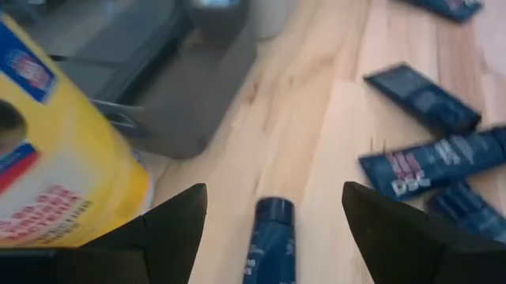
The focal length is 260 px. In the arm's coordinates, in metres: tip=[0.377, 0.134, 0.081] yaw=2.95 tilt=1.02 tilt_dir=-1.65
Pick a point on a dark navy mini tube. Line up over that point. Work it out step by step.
Dark navy mini tube: pixel (269, 236)
Going straight down, the gripper lands at: (291, 239)
Offset right in the picture: about -0.014 m
Offset up in the picture: about 0.001 m
Picture right, in the arm's axes = (cos(yaw), sin(yaw)) = (cos(2.95), sin(2.95)) = (-0.982, 0.190)
Picture up, in the arm's axes = (-sin(yaw), cos(yaw)) = (-0.190, -0.982)
Move = offset right * picture right + offset up * picture up = -0.014 * (-0.982, 0.190) + 0.001 * (-0.190, -0.982) = (0.014, -0.004) m
New position = tip + move = (0.377, 0.134) + (0.014, -0.004) = (0.391, 0.130) m
Length of the move = sqrt(0.014^2 + (-0.004)^2) = 0.015 m
Lined up already (within 0.02 m)? 0.015 < 0.02, so yes
